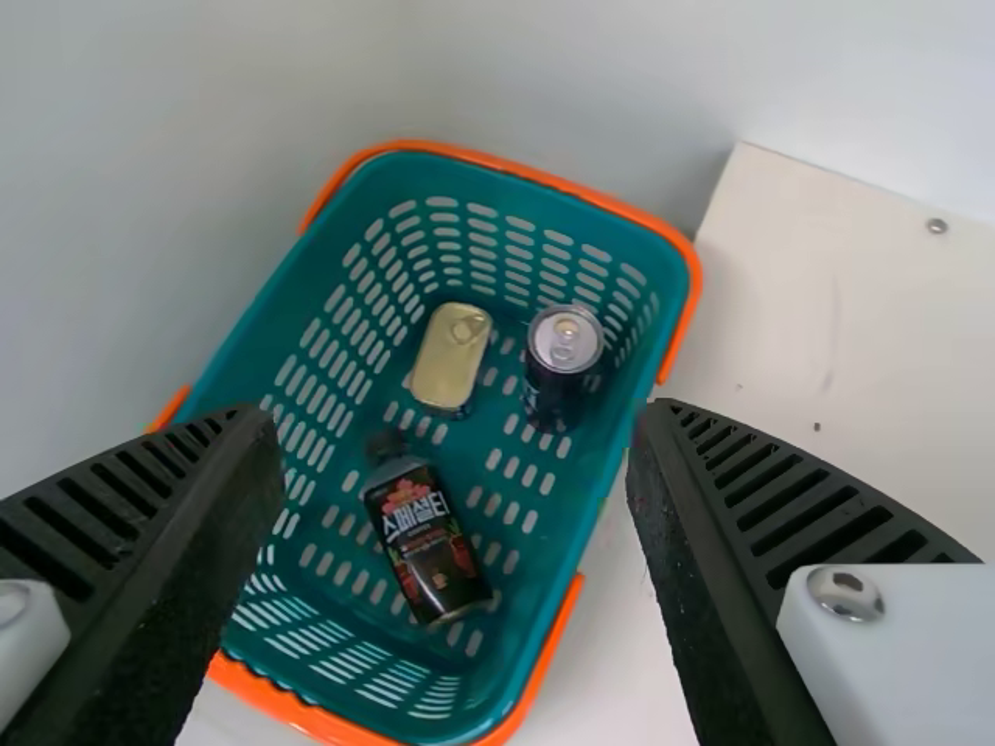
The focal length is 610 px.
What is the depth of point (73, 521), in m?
0.081
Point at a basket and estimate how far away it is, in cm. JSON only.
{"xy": [235, 350], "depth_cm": 39.0}
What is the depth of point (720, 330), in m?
0.453
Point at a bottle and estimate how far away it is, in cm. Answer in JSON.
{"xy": [423, 536], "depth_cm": 46.7}
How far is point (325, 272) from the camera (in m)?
0.450
